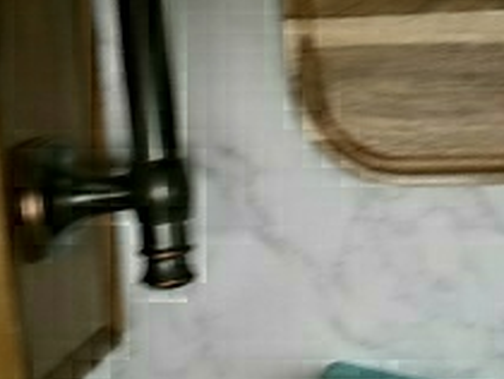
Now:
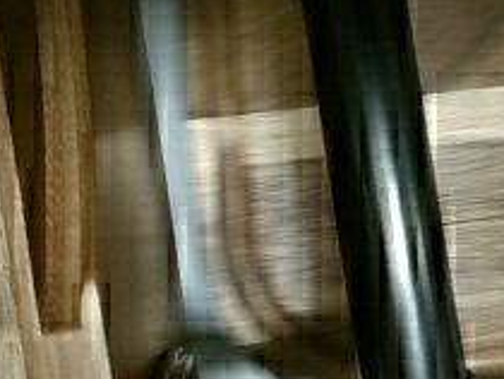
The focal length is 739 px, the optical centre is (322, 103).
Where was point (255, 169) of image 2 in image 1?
[320, 48]
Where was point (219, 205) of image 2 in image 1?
[299, 66]
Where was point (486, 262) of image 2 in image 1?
[445, 110]
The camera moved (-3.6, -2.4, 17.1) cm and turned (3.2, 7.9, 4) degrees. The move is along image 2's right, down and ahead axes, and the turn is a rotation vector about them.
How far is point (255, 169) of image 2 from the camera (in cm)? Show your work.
Match in image 1: (320, 48)
Lens distortion: small
Without the rotation = (320, 48) rotated by (-3.2, -7.9, -4) degrees = (215, 93)
Shift in y = 93 − 169 = -76 px
Pixels from centre = 93 − 103 = -10 px
Depth = (focal length × move down − pixels from centre × move ahead) / shift = (739 × (-2.4) − (-10) × 17.1) / (-76) = (-1773.6 − (-171)) / (-76) = -1602.6 / (-76) = 21.1 cm
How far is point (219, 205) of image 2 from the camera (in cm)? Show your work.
Match in image 1: (299, 66)
Lens distortion: small
Without the rotation = (299, 66) rotated by (-3.2, -7.9, -4) degrees = (195, 112)
Shift in y = 112 − 205 = -93 px
Pixels from centre = 112 − 103 = 9 px
Depth = (focal length × move down − pixels from centre × move ahead) / shift = (739 × (-2.4) − 9 × 17.1) / (-93) = (-1773.6 − 153.9) / (-93) = -1927.5 / (-93) = 20.7 cm
